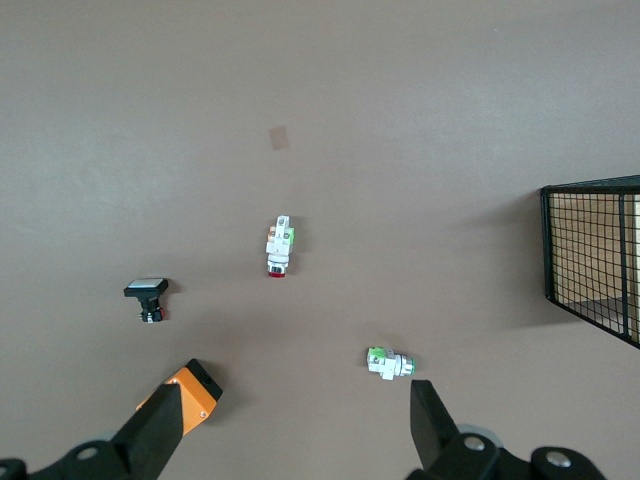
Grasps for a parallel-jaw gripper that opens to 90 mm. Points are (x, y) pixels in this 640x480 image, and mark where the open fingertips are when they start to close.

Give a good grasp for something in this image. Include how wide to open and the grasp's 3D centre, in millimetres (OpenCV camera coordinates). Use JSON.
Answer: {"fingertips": [[263, 242], [300, 249]], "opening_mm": 52, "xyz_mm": [-57, 2, 535]}

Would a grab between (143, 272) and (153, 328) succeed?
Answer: Yes

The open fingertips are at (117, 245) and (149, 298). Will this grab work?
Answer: No

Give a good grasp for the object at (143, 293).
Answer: [[134, 274], [167, 325]]

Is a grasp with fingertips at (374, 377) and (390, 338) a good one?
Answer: Yes

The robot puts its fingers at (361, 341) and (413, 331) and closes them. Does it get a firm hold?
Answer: No

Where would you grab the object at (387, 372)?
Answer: [[363, 360], [416, 357]]

